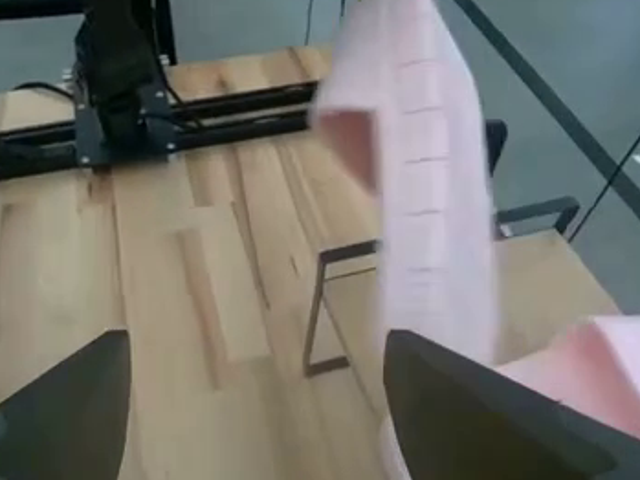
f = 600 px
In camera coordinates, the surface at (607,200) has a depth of 78 in.
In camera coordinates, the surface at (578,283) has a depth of 19 in.
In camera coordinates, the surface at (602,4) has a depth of 107 in.
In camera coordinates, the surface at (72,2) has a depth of 35 in.
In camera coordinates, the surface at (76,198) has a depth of 27 in.
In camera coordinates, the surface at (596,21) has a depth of 103 in.
